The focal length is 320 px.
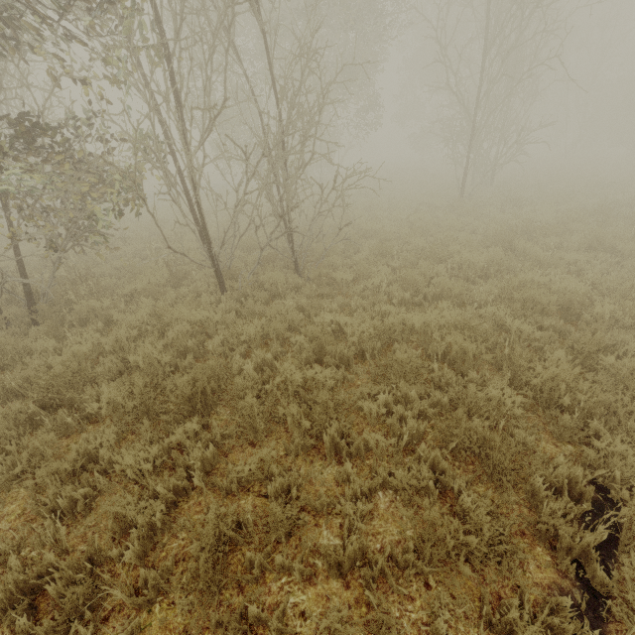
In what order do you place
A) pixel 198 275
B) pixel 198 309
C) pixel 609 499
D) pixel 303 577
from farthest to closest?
pixel 198 275 → pixel 198 309 → pixel 609 499 → pixel 303 577

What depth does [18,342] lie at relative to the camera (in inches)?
226

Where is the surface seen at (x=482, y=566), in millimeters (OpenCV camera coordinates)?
(1298, 1952, 2494)

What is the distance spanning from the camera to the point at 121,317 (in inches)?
248

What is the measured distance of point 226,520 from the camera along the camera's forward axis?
283 centimetres

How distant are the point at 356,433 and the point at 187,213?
1556 cm

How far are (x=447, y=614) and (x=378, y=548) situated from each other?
0.65m

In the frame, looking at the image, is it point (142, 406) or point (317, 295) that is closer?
point (142, 406)

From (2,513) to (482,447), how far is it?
16.7ft

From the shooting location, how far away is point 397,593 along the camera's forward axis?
2561 millimetres

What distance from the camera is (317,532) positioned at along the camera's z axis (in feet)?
9.85

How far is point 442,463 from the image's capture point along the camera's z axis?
3.31m

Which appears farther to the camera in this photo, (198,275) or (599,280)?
(198,275)

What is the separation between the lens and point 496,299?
21.0 ft

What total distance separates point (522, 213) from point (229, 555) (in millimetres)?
13827

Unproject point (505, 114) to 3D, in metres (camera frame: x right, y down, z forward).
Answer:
(9.26, -9.99, 15.63)

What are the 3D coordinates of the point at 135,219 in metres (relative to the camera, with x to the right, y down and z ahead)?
(-9.09, -4.88, 15.84)

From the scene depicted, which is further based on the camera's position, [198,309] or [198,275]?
[198,275]

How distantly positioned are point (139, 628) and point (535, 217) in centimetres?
1379

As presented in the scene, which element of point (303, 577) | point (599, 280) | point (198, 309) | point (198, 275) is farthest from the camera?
point (198, 275)

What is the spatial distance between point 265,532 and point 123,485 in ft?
6.16

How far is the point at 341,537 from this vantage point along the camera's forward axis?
2951mm

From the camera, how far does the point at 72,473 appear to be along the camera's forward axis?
3.64 meters
